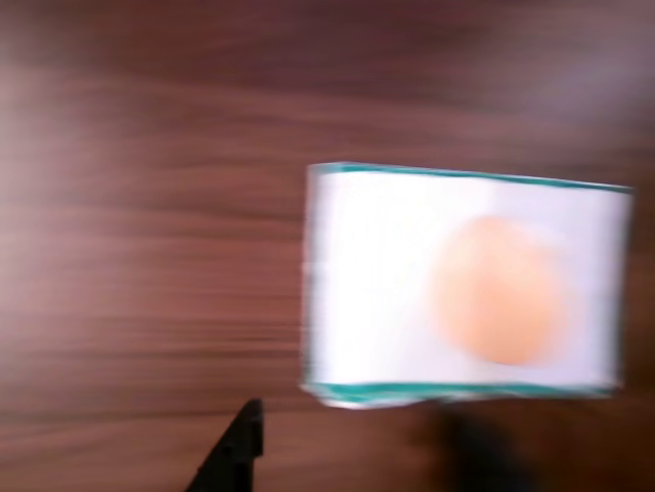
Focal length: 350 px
(1) Find the sheet and give the pixel.
Solution: (368, 287)
(2) Check: point (582, 240) nearer than 10 centimeters to camera? Yes or no?
Solution: no
